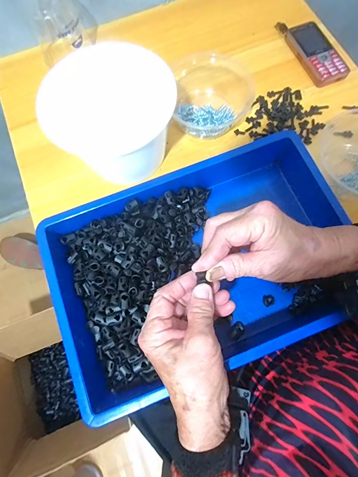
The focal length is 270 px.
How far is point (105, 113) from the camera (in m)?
0.333
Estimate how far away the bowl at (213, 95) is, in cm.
44.5
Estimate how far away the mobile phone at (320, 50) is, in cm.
47.9
